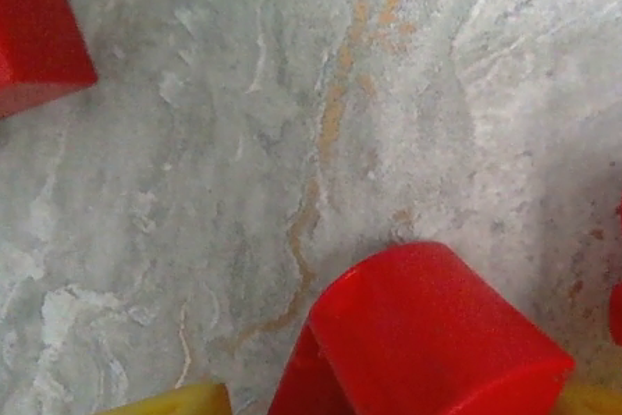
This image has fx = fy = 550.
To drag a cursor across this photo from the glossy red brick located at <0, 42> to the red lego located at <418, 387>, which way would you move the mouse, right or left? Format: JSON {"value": "right"}
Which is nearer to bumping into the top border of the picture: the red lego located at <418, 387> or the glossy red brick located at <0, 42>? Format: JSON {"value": "the glossy red brick"}
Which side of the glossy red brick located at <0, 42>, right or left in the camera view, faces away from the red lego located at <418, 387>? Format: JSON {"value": "left"}
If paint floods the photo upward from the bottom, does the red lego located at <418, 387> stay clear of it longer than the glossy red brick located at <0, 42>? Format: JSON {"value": "no"}
